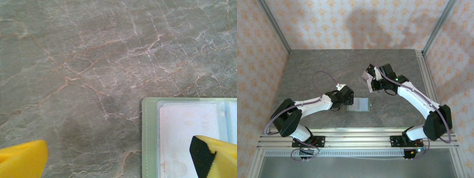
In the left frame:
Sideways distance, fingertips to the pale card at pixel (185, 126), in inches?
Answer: Measured sideways from the fingers, the position of the pale card at pixel (185, 126) is 2.5 inches to the right.
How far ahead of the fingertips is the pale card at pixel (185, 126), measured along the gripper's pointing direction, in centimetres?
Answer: The approach-axis offset between the TCP and the pale card at pixel (185, 126) is 3.9 centimetres.
